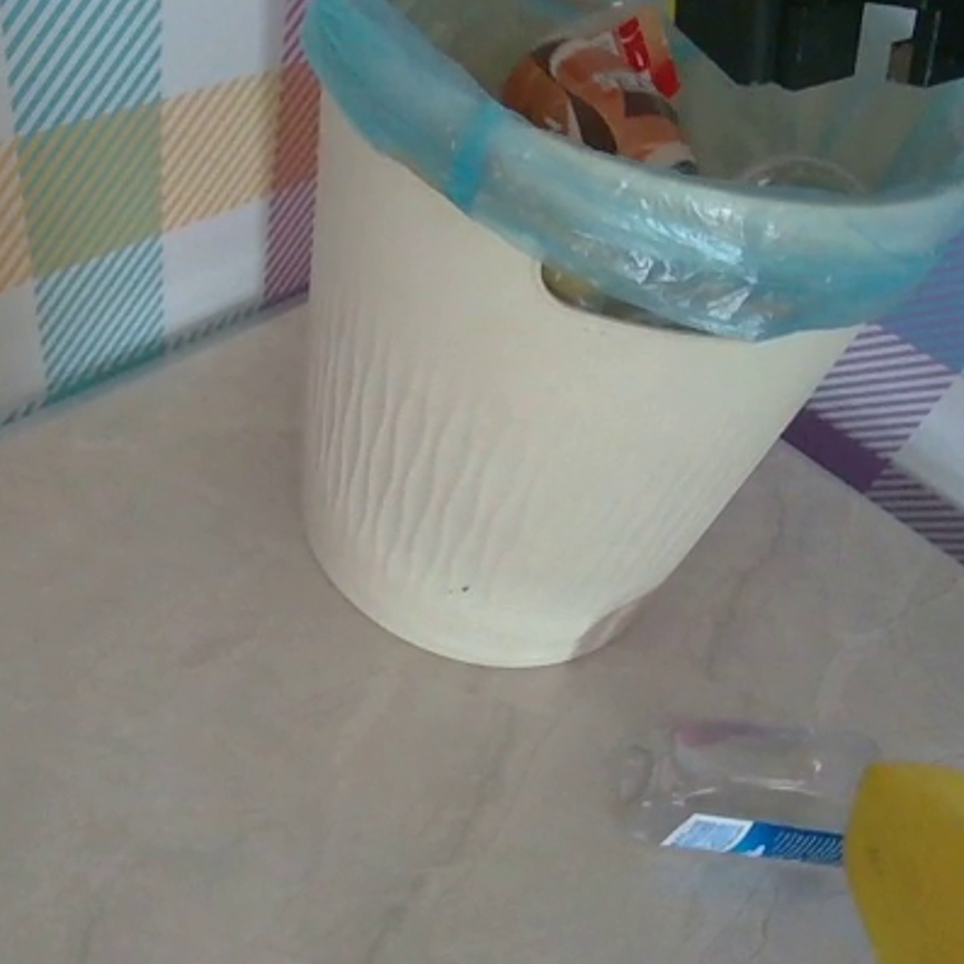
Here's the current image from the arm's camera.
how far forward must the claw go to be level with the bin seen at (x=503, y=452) approximately 27.2 centimetres
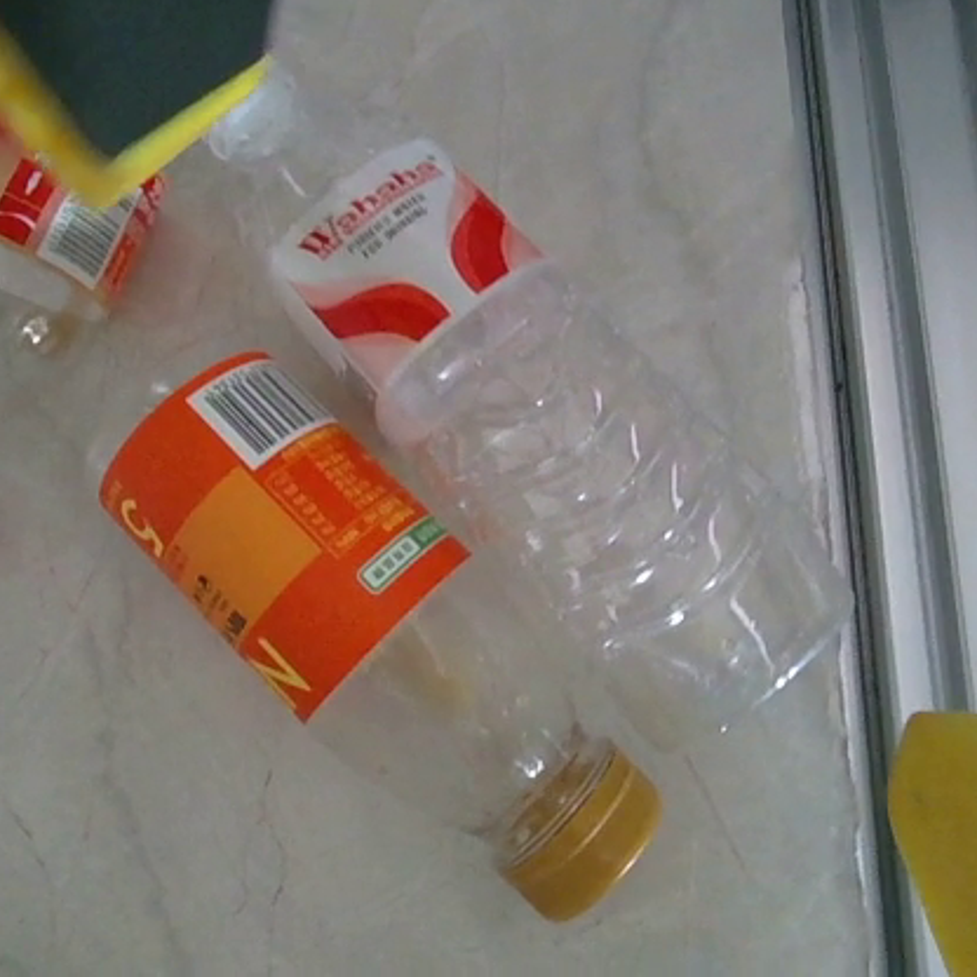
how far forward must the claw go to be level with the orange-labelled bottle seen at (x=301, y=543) approximately 10.4 centimetres
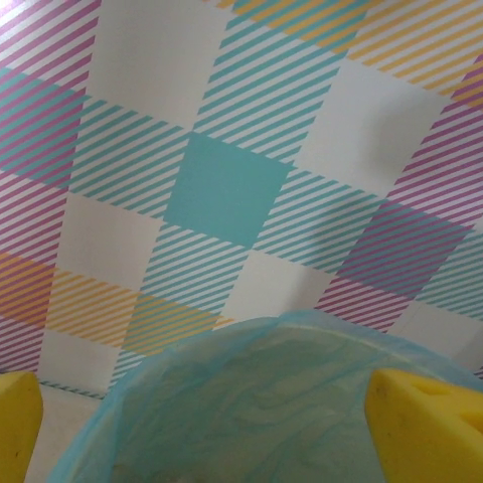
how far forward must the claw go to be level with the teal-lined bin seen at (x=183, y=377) approximately 6.7 centimetres
